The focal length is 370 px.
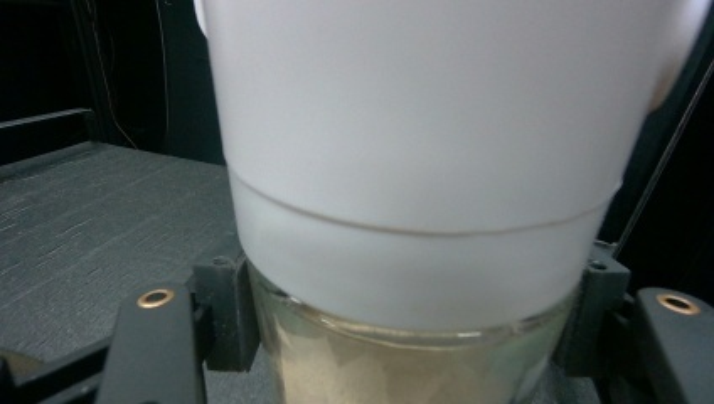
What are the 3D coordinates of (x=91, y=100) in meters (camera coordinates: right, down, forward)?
(-0.914, -0.351, 1.254)

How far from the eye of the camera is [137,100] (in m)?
1.38

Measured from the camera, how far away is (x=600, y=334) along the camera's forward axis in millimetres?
78

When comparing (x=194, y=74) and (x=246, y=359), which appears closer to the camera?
(x=246, y=359)

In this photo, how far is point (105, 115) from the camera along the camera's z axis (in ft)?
4.28

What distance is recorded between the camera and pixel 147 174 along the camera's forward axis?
0.32m

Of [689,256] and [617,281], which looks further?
[689,256]

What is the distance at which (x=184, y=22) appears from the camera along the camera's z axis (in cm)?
129.0

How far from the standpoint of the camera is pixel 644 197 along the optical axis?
956 millimetres

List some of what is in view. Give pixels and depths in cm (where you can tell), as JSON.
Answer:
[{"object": "jar", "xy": [421, 209]}, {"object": "shelf", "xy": [91, 209], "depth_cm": 25.0}]

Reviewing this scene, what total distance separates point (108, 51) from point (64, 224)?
1369 millimetres

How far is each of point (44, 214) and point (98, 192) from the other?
3.9 cm

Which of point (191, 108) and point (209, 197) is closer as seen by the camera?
point (209, 197)

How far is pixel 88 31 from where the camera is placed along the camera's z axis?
1.18m

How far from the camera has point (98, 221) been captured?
9.38 inches

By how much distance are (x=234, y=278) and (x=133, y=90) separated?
1.58 m

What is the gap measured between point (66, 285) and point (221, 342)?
0.16 metres

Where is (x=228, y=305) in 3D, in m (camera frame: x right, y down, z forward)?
(-0.027, 0.022, 0.076)
